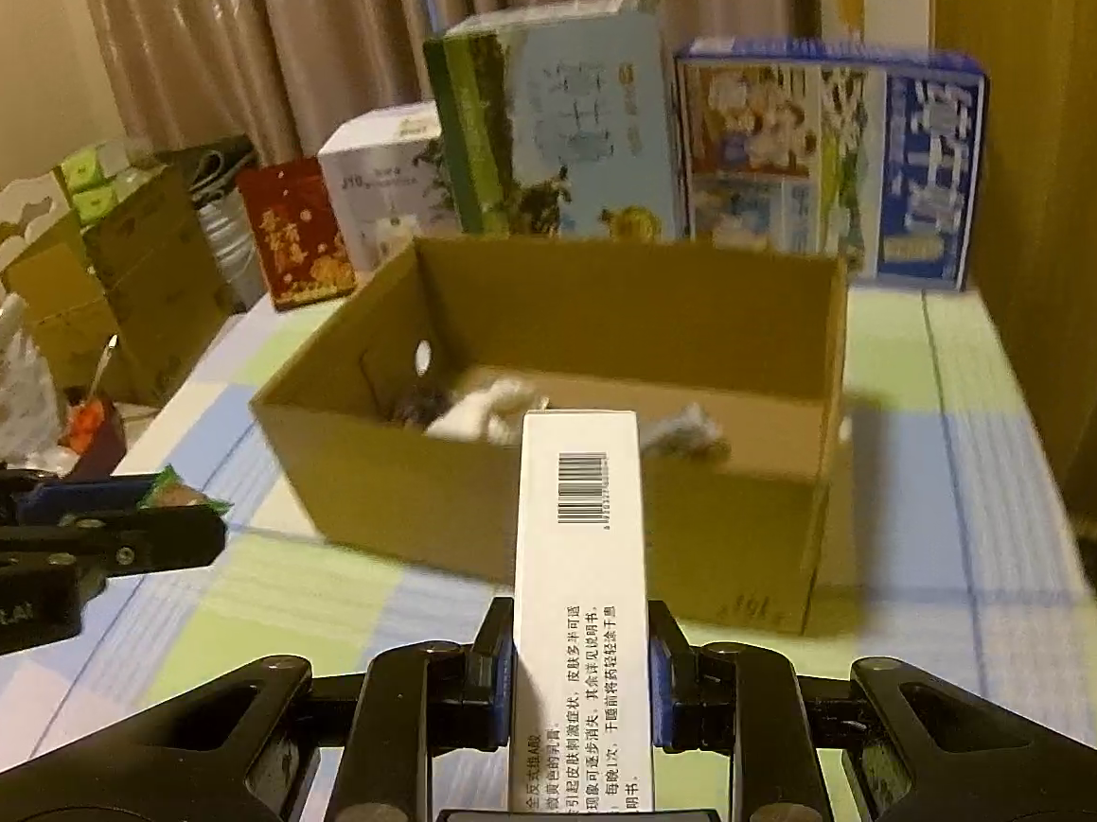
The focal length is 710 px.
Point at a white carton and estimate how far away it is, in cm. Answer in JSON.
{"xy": [581, 725], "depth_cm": 11.0}
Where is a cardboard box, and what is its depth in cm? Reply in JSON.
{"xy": [608, 323], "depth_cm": 53.2}
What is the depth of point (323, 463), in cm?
41.0
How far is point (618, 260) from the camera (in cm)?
49.0
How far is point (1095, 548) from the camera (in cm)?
63.9
